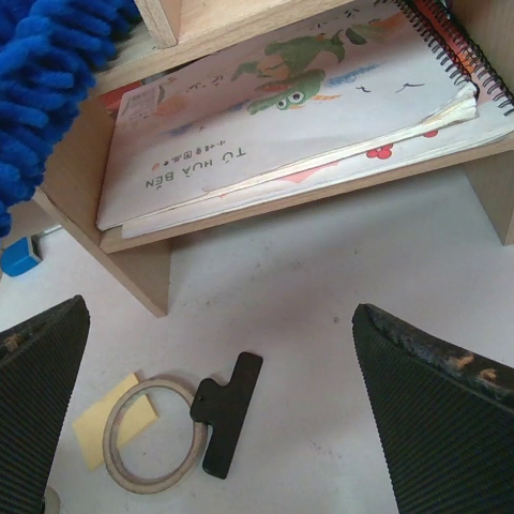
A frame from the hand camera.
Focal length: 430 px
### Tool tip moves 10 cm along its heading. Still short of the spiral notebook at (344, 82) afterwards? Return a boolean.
True

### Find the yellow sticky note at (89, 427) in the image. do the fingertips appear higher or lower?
Higher

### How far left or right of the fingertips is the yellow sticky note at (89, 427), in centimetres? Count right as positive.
-12.5

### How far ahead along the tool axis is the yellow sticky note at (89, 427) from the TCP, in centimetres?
4.9

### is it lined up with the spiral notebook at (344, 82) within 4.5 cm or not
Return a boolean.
False

